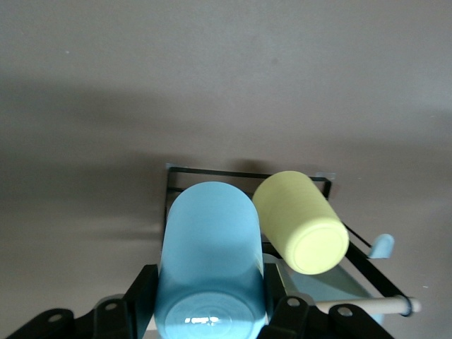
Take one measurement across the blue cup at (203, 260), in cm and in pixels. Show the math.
Physical span: about 5.8 cm
Edges: (161, 260), (262, 260)
Span in pixels = 262 - 161 = 101 px
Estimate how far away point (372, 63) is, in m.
0.36
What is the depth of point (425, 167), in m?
0.43
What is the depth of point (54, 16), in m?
0.27
